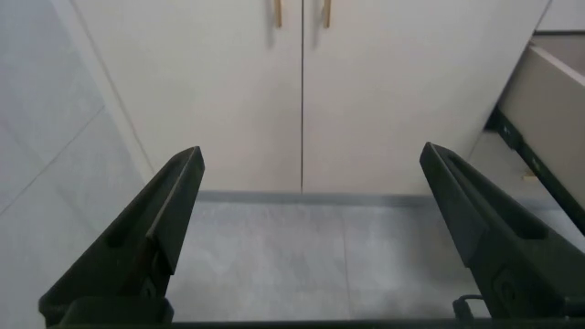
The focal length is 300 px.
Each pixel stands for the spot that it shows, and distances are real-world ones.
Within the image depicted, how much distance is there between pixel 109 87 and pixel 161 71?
0.14 m

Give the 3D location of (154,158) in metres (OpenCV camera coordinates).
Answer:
(-0.378, -0.024, 0.805)

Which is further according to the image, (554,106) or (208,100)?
(208,100)

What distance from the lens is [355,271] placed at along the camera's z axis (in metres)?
0.81

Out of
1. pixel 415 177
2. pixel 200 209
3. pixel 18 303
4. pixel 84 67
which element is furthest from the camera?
pixel 200 209

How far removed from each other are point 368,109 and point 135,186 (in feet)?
2.15

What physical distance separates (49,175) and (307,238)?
0.65m

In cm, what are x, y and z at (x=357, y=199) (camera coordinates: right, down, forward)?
(21.6, 10.6, 96.9)

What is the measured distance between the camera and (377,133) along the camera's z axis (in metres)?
0.70

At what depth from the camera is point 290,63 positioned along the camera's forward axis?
1.938ft

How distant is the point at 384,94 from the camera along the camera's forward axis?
62.7cm

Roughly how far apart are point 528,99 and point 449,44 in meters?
0.19

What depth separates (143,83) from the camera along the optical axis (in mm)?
644

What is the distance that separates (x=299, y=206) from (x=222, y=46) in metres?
0.58

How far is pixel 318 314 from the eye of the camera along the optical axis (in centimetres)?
72.3

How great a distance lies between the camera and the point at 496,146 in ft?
2.33

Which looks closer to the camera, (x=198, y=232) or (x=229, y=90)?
(x=229, y=90)

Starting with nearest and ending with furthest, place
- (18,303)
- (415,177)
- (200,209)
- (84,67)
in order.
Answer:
(18,303)
(84,67)
(415,177)
(200,209)

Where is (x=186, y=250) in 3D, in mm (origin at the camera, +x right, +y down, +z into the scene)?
(-310, 247, 868)

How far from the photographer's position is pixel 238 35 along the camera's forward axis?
55.6 centimetres

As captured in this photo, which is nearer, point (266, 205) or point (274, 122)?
point (274, 122)

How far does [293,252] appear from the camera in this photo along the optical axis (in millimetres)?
862

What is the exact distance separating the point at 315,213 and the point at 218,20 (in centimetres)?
64.2
